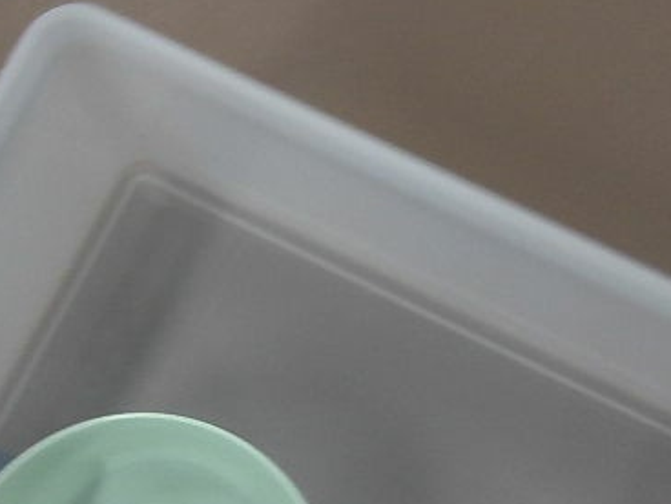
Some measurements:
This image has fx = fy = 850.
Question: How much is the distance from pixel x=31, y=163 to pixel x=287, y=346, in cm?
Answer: 11.4 centimeters

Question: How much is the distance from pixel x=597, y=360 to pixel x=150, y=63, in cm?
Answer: 18.7 centimeters

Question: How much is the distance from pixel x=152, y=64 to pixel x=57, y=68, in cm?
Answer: 2.9 centimeters

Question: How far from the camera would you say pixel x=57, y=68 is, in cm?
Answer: 23.5 centimeters

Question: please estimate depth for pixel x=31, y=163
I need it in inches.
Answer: 9.8 inches

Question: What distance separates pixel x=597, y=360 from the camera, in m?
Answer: 0.310 meters

